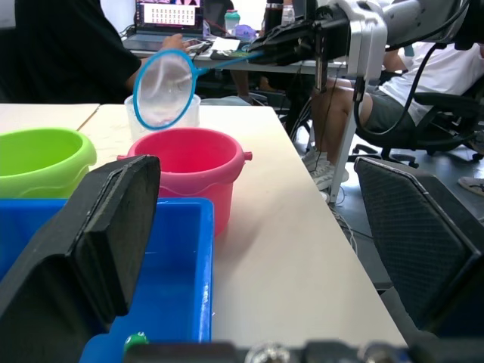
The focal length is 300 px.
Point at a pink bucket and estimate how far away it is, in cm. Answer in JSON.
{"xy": [202, 160], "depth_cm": 33.5}
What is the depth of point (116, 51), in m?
0.872
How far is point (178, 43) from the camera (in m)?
0.893
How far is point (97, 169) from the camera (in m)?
0.075
